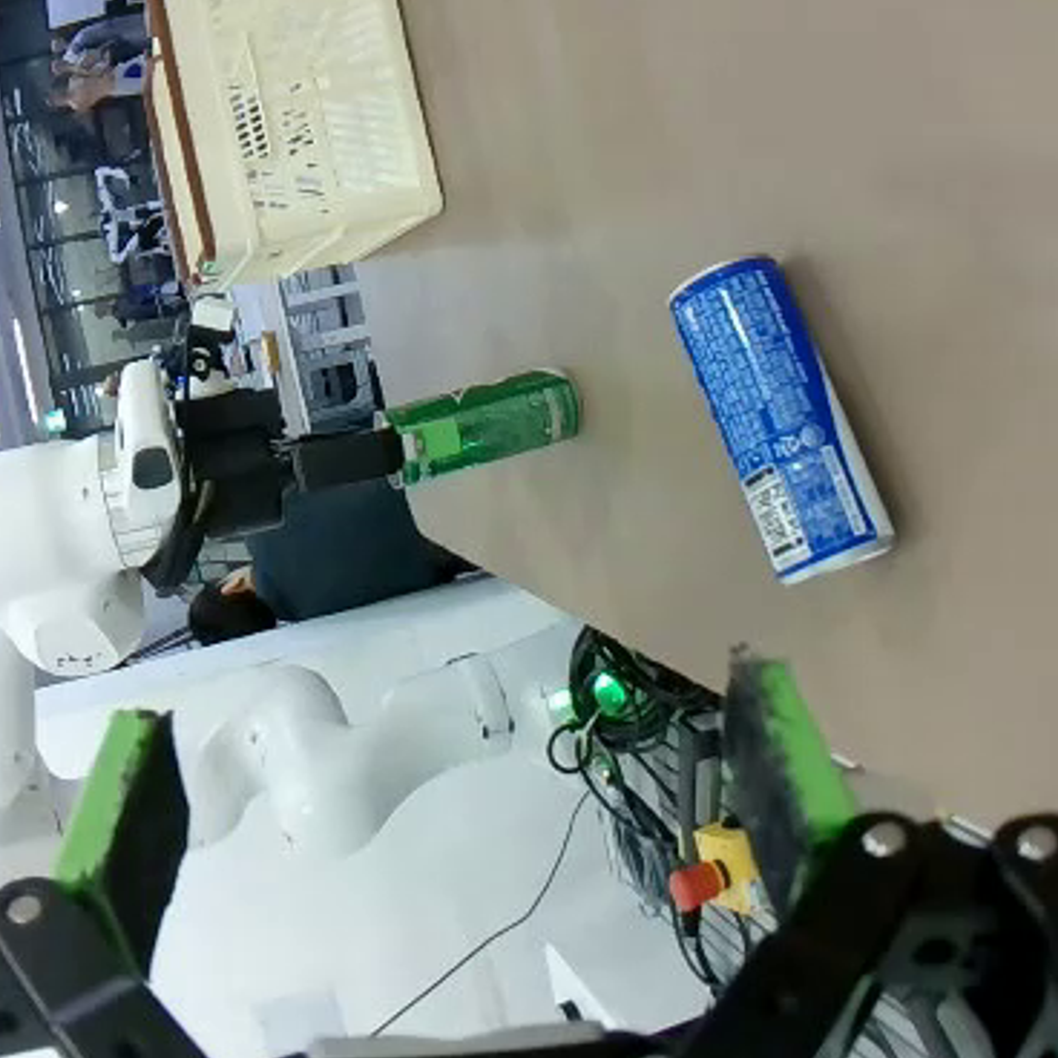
Query: From the image, estimate how long the blue can seen at (797,464) really is. A rough figure will do.
Result: I'd put the blue can seen at (797,464) at 13 cm.
Query: Planning a pinch grasp: is the green can seen at (478,426) narrower than the 3 cm finger gap?
Result: Nope
